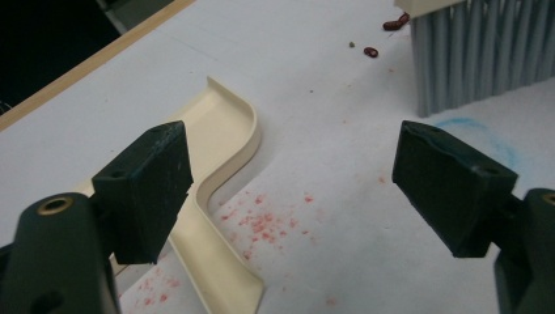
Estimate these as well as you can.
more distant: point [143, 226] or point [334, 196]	Point [334, 196]
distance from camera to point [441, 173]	8.0 cm
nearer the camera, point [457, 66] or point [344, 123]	Point [457, 66]
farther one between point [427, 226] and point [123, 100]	Point [123, 100]
